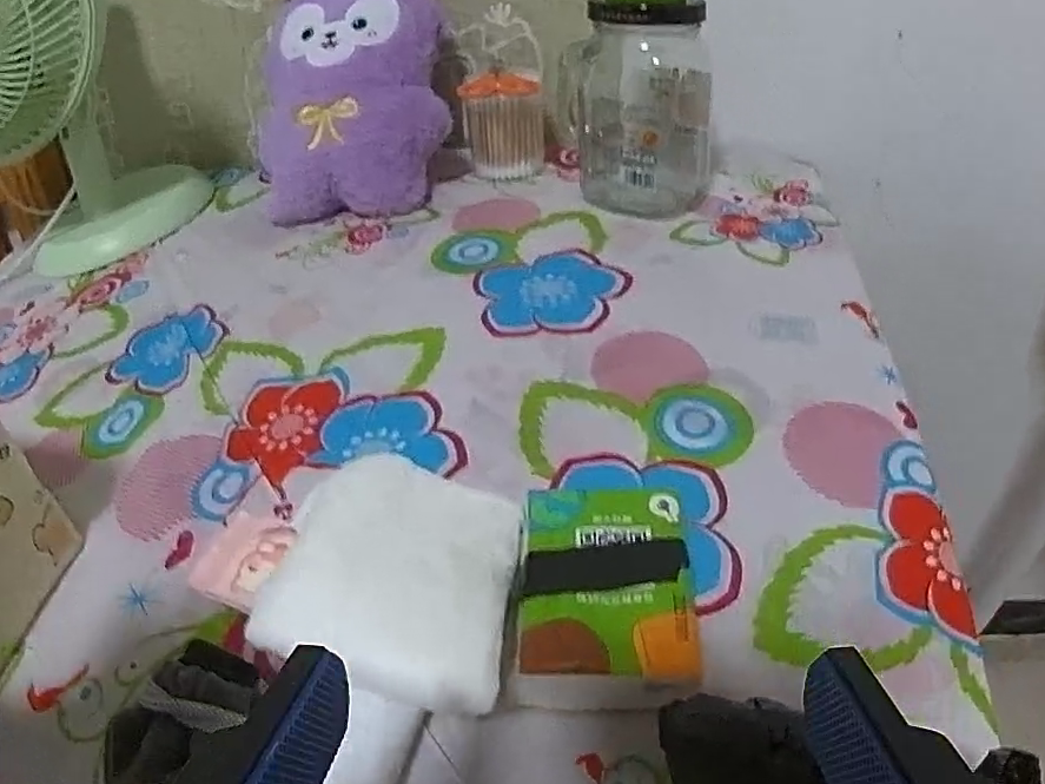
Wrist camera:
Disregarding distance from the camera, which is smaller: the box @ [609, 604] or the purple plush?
The box
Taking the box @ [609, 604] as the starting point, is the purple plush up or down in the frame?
Up
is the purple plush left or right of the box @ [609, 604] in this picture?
Left
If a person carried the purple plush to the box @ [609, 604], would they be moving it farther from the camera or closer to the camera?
Closer
